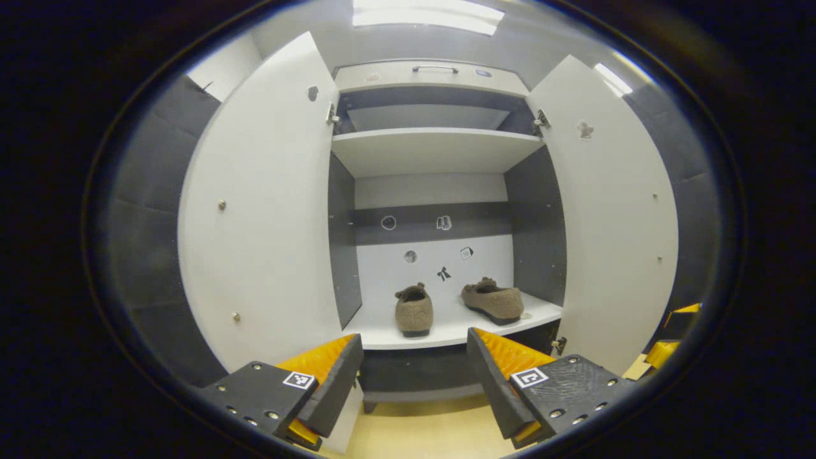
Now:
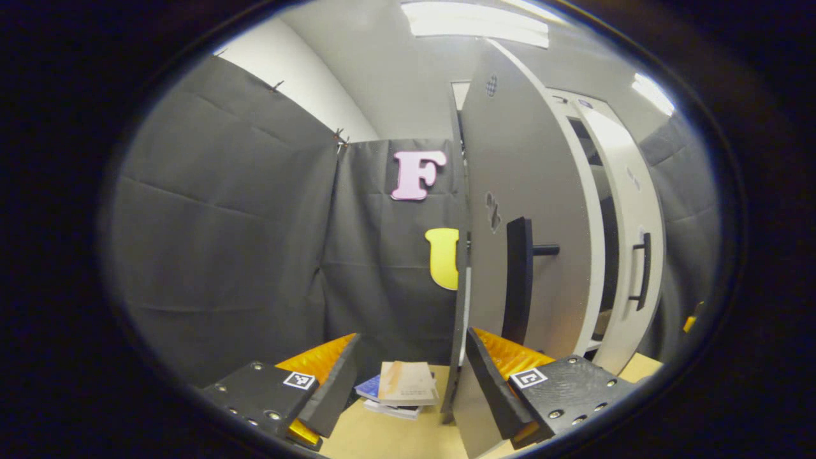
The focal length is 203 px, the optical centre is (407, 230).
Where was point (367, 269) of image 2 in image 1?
hidden
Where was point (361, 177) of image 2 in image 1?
hidden
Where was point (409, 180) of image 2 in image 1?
hidden
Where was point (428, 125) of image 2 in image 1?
hidden
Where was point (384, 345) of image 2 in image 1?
hidden
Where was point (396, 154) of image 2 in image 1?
hidden
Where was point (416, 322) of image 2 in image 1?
hidden
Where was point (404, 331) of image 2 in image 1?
hidden
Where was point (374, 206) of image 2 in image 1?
hidden
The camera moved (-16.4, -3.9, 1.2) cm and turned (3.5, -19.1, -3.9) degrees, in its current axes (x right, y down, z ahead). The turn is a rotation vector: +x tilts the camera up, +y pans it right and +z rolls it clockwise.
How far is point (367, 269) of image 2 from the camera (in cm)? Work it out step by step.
Same point in image 1: hidden, so can't triangulate
Depth ≈ 98.5 cm
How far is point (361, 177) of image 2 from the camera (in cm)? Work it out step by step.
Same point in image 1: hidden, so can't triangulate
Depth ≈ 112.6 cm
